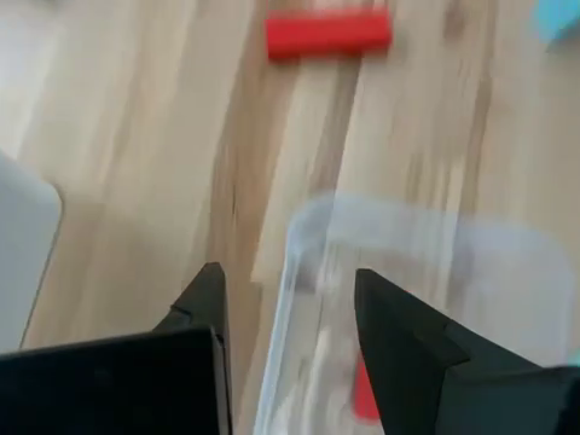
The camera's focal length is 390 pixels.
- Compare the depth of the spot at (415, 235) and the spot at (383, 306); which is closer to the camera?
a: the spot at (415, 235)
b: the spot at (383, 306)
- b
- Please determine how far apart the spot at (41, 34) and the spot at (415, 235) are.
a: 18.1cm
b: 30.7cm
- b
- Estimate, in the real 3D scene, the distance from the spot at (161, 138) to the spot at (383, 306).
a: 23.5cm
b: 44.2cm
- a
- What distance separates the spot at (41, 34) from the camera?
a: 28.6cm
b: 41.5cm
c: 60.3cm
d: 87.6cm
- a
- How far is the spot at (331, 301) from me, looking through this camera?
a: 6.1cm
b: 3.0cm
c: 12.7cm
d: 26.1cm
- d
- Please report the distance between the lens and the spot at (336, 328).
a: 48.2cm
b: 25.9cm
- b
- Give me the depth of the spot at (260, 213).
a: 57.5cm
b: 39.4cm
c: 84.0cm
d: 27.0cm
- d
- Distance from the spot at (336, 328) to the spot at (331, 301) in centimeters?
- 1.8cm
